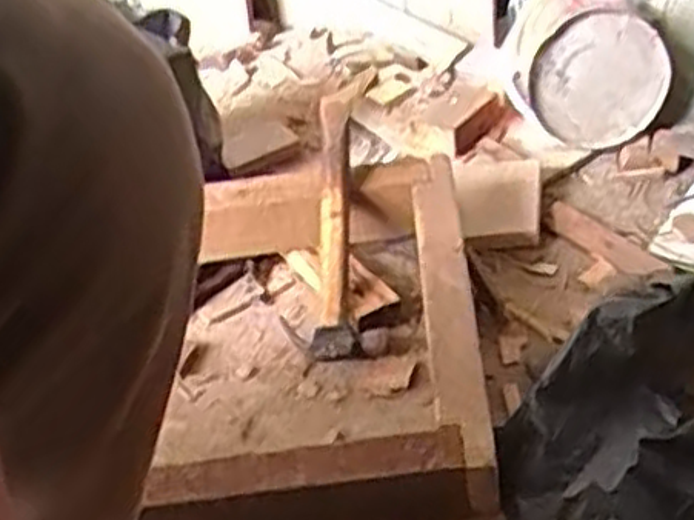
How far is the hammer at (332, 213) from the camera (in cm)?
89.3
